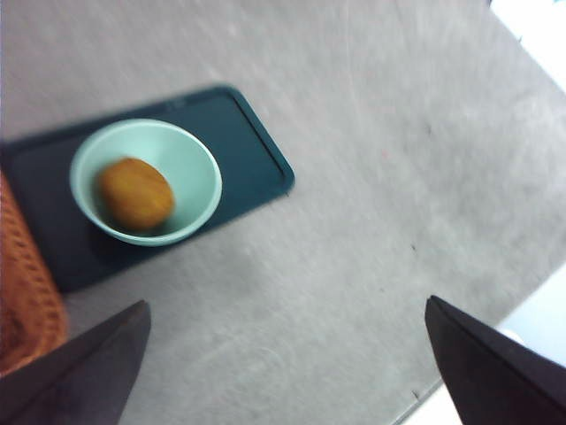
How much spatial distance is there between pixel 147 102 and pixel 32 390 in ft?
1.401

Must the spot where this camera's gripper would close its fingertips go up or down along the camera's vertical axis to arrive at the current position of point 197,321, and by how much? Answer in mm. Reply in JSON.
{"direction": "down", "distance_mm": 71}

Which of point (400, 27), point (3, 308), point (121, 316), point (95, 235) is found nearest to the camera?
point (121, 316)

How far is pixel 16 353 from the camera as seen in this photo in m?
0.289

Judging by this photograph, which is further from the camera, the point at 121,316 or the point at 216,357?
the point at 216,357

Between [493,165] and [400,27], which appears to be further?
[400,27]

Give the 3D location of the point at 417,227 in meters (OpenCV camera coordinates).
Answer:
(0.159, 0.019, 0.499)

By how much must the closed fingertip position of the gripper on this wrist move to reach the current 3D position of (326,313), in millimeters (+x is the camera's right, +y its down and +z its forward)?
(37, 74, 289)

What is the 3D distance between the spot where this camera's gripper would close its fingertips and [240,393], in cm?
27.0

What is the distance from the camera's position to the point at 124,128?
36.8 centimetres

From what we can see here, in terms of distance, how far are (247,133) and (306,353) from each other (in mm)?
256

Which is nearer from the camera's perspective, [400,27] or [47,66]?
[47,66]

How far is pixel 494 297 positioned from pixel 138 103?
1.566ft

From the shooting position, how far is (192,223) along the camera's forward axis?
13.90 inches

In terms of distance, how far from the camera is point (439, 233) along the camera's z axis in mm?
506

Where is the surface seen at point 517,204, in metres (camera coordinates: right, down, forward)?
(0.323, -0.011, 0.573)

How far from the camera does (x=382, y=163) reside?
1.730 ft

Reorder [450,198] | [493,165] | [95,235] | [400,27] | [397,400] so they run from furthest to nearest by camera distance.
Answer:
[400,27] > [493,165] > [450,198] > [397,400] > [95,235]

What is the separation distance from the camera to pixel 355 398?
0.386 m

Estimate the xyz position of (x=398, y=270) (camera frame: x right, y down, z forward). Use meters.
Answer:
(0.125, 0.066, 0.464)

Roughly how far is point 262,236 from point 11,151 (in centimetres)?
25.2

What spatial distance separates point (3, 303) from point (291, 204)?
279 millimetres

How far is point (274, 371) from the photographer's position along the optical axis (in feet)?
1.223

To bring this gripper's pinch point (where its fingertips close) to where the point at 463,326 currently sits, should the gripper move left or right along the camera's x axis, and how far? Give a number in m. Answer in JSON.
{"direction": "right", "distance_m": 0.042}

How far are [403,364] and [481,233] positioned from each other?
217mm

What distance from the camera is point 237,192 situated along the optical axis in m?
0.439

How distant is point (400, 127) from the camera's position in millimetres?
567
